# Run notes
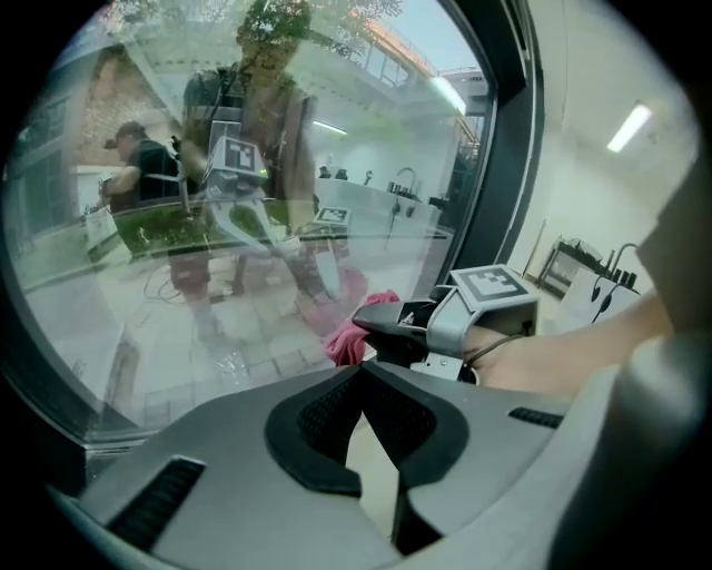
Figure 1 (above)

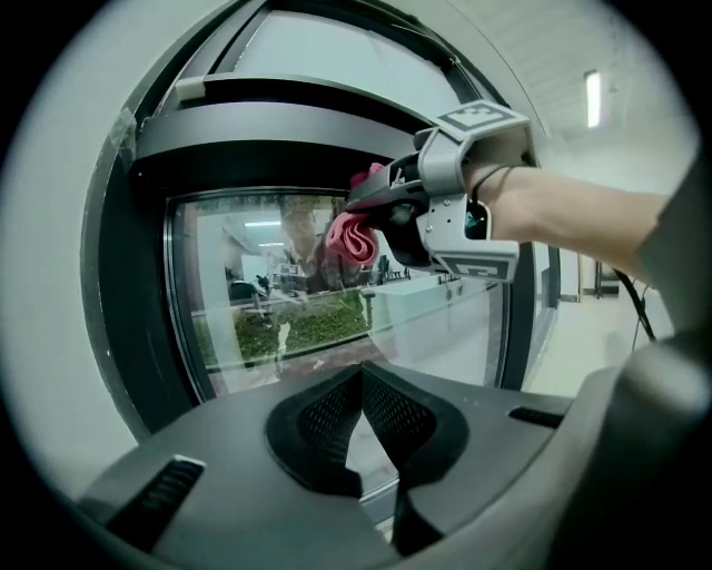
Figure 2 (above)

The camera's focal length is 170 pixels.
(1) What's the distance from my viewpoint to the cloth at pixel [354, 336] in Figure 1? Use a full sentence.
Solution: The range from the camera to the cloth at pixel [354, 336] in Figure 1 is 194 millimetres.
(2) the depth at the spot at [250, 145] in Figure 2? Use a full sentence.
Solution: Relative to the camera, the spot at [250, 145] in Figure 2 sits at a depth of 130 millimetres.
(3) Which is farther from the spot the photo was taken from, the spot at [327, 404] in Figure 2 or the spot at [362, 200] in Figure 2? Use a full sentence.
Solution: Seen from the camera, of the spot at [327, 404] in Figure 2 and the spot at [362, 200] in Figure 2 the further one is the spot at [362, 200] in Figure 2.
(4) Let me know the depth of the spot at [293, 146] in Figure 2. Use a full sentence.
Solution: Relative to the camera, the spot at [293, 146] in Figure 2 sits at a depth of 152 millimetres.
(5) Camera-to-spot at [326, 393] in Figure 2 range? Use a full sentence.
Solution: As far as I can tell, the spot at [326, 393] in Figure 2 is 68 millimetres from the camera.
